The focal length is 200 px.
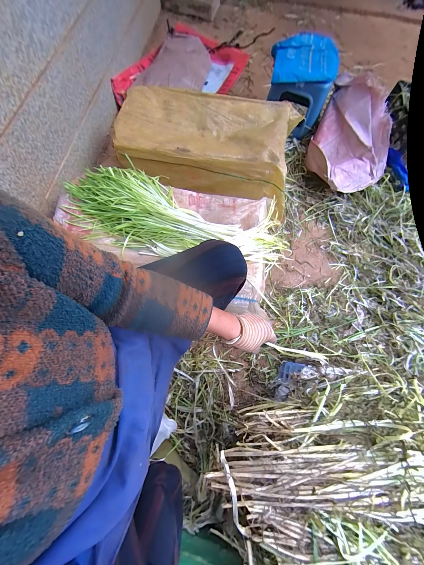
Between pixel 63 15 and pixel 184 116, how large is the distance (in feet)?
1.519

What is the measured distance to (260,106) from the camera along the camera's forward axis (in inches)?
33.01

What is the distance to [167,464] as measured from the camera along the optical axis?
0.533 m

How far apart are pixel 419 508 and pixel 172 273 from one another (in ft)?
2.182

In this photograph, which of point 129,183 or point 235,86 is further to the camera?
point 235,86

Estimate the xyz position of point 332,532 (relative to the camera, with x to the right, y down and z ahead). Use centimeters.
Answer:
(23.4, 48.4, 39.3)

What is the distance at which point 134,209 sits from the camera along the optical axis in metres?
0.633

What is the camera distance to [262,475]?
40.7cm

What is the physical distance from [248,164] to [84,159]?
0.704 metres

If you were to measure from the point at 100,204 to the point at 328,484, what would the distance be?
902 mm

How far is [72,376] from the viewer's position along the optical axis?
0.727ft

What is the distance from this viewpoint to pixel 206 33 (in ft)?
5.118

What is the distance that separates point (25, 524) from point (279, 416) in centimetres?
44.6

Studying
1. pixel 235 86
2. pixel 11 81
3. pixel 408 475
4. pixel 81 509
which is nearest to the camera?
pixel 81 509

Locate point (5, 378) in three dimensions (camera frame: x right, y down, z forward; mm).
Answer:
(-172, 80, 169)

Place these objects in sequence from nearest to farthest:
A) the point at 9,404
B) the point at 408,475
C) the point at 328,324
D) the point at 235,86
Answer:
the point at 9,404
the point at 408,475
the point at 328,324
the point at 235,86

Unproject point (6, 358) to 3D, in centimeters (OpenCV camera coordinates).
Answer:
(-16.3, 6.1, 16.1)

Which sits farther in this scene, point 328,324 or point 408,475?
point 328,324

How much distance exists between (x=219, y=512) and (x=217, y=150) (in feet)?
3.736

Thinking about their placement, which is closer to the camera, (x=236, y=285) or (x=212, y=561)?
(x=236, y=285)

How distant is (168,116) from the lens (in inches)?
31.18

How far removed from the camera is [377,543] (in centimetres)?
38.9

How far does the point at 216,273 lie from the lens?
0.385 meters
